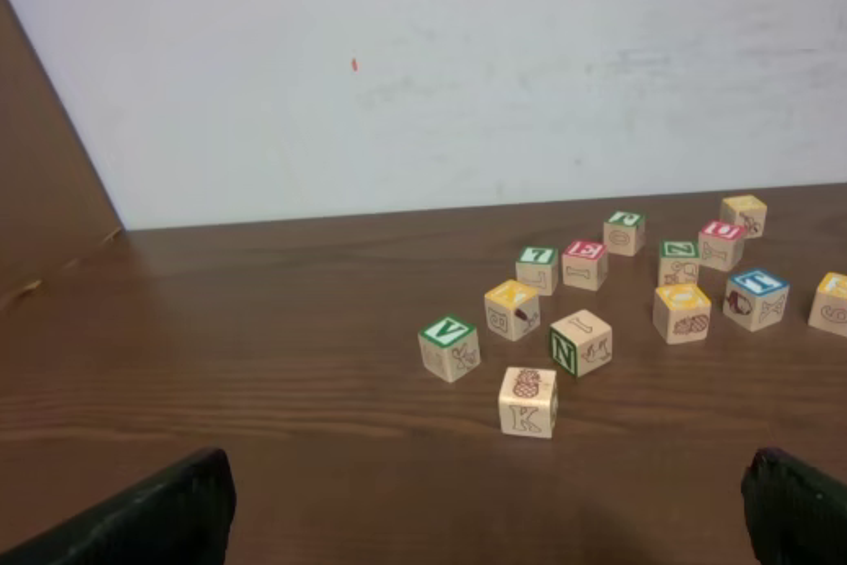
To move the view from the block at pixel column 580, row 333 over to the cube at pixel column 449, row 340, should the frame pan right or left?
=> Left.
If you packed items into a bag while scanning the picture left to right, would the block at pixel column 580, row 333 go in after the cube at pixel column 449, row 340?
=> Yes.
